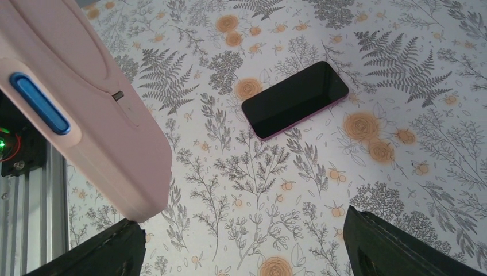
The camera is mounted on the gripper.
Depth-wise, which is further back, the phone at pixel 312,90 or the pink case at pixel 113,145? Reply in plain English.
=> It would be the phone.
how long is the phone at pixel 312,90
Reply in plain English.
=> Somewhere around 14.6cm.
